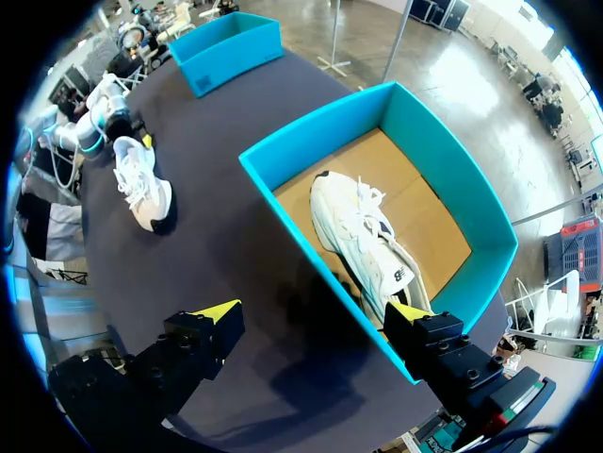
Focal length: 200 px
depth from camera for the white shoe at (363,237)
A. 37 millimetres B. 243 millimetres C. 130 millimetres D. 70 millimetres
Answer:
B
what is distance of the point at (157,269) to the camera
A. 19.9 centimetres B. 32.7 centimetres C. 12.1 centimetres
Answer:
B
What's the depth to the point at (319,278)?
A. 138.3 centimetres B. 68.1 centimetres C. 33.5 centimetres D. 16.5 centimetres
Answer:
C
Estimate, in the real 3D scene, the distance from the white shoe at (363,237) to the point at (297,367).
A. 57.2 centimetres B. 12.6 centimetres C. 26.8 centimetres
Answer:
C
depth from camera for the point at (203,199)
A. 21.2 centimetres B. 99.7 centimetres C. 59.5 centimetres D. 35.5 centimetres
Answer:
D
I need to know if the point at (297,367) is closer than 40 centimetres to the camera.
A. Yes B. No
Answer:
A
